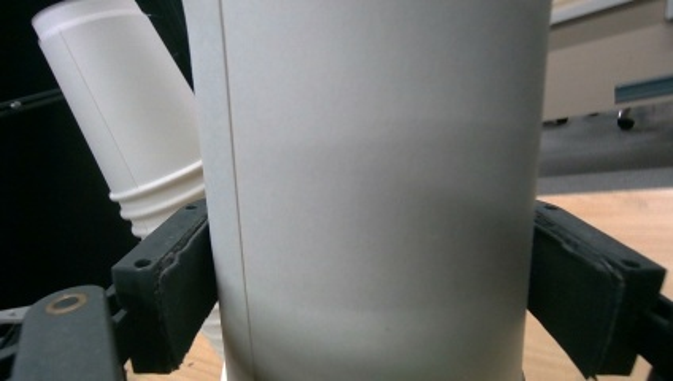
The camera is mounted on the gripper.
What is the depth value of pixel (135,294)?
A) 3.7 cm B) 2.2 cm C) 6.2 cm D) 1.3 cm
C
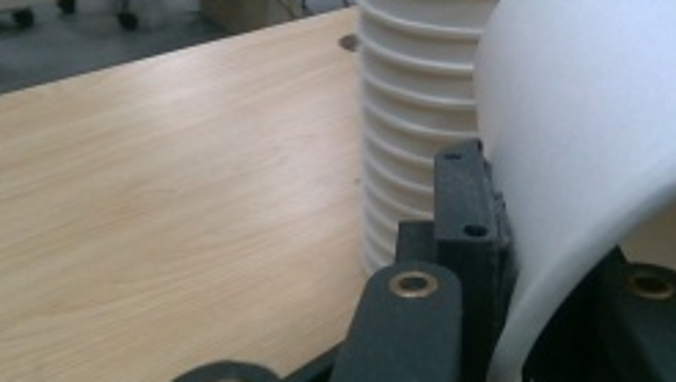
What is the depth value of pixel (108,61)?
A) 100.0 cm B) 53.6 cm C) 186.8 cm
C
